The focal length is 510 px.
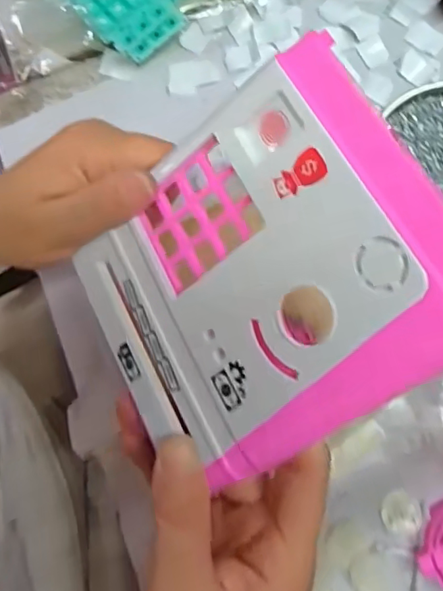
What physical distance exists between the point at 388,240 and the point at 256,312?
0.06m

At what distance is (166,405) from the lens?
0.789 ft

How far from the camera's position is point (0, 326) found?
45.0 cm

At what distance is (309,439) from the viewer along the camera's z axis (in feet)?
0.70

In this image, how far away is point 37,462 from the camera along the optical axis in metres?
0.41

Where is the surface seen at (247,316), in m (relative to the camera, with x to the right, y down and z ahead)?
(0.012, 0.005, 0.206)

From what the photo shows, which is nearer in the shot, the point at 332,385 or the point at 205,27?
the point at 332,385

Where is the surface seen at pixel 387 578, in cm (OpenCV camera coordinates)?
(10.1, 15.6, 34.5)

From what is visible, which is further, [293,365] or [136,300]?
[136,300]

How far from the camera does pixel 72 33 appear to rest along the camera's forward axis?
1.191ft

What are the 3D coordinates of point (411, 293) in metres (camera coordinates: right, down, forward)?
(0.064, -0.002, 0.169)

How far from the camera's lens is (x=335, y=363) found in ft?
0.62

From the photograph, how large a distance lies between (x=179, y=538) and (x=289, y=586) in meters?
0.05

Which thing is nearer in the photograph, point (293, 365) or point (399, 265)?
point (399, 265)

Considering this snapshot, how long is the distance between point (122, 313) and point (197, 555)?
3.80 inches

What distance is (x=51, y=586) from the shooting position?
39.5 cm

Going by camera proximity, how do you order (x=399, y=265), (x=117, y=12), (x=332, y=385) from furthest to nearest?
1. (x=117, y=12)
2. (x=332, y=385)
3. (x=399, y=265)

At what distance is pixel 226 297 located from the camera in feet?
0.69

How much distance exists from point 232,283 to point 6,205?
0.12 m

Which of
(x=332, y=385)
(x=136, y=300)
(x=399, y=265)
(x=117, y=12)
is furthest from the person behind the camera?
(x=117, y=12)

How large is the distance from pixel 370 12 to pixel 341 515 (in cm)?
35.0

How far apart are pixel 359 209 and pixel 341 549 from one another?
0.25 meters

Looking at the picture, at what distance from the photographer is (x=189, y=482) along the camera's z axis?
0.23 meters
